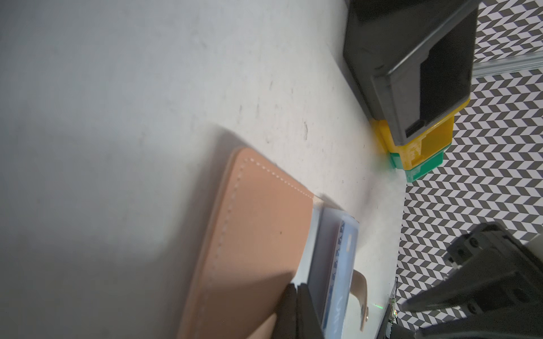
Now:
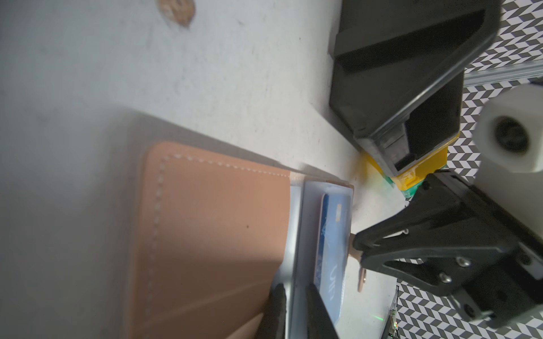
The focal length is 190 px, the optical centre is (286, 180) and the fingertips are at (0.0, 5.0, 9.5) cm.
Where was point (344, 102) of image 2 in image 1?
[358, 48]
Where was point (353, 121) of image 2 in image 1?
[367, 67]
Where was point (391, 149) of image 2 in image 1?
[403, 107]
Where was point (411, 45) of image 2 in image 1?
out of view
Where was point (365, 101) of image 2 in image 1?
[382, 44]
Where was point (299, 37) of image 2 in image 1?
out of view
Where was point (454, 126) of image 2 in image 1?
[463, 91]
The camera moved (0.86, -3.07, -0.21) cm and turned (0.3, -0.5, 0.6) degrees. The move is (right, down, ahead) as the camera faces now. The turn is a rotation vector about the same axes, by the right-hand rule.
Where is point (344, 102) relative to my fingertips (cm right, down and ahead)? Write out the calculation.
Same point in image 1: (358, 48)
Lens distortion: small
With the camera's turn undone = (358, 48) rotated by (-0.3, 0.5, -0.6) degrees = (358, 48)
Shift in y = 48 - 102 = -54 px
Pixels from centre = 48 - 180 = -132 px
Depth = (focal length · move down - pixels from centre · move ahead) / shift = (190 · (-3.07) - (-132) · (-0.21)) / (-54) = (-583.3 - 27.72) / (-54) = -611.02 / (-54) = 11.3 cm
Right of the camera ≈ 3.5 cm
Down from the camera ≈ -4.4 cm
Offset = (right, down, depth) - fingertips = (3.5, -4.4, 11.3) - (0.0, 5.0, 9.5) = (3.5, -9.4, 1.8) cm
If I closed now, would that point be between the fingertips? no
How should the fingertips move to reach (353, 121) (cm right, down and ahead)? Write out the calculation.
Same point in image 1: (367, 67)
Lens distortion: small
With the camera's turn undone = (367, 67) rotated by (-0.3, 0.5, -0.6) degrees = (368, 67)
Shift in y = 67 - 121 = -54 px
Pixels from centre = 67 - 180 = -113 px
Depth = (focal length · move down - pixels from centre · move ahead) / shift = (190 · (-3.07) - (-113) · (-0.21)) / (-54) = (-583.3 - 23.73) / (-54) = -607.03 / (-54) = 11.2 cm
Right of the camera ≈ 3.9 cm
Down from the camera ≈ -3.3 cm
Offset = (right, down, depth) - fingertips = (3.9, -3.3, 11.2) - (0.0, 5.0, 9.5) = (3.9, -8.3, 1.7) cm
If I closed now, would that point be between the fingertips? no
